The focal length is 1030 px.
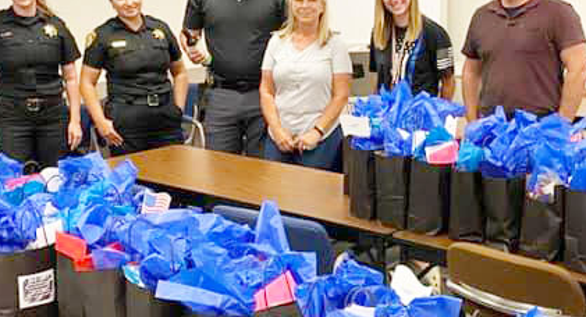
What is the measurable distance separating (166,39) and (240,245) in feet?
10.1

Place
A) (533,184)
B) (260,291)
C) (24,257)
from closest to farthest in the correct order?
(260,291) → (24,257) → (533,184)

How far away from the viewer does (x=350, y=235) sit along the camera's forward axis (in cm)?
331

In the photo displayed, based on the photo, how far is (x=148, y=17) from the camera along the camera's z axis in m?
5.05

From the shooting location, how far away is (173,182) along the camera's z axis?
391 centimetres

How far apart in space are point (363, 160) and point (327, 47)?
1337 millimetres

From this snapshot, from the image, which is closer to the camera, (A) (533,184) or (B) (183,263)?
(B) (183,263)

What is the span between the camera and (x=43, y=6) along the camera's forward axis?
16.4 feet

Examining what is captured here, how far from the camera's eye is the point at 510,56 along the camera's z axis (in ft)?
13.8

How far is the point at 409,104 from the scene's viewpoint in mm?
3193

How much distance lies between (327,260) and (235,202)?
614mm

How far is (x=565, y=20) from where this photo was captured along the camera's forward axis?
4.11 m

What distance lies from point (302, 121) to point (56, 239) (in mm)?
2395

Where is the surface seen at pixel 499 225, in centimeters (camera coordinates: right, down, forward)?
(60, 20, 296)

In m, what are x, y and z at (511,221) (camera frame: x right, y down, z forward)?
(0.63, 0.18, 2.93)

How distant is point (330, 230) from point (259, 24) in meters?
1.86

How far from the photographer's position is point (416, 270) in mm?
4094

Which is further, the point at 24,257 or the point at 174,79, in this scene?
the point at 174,79

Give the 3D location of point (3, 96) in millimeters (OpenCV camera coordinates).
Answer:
(-1361, -287, 4970)

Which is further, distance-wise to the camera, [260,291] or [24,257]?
[24,257]

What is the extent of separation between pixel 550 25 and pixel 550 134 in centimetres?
140

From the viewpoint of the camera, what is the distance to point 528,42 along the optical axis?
414 cm

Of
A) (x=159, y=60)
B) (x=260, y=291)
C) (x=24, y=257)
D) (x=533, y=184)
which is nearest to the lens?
(x=260, y=291)
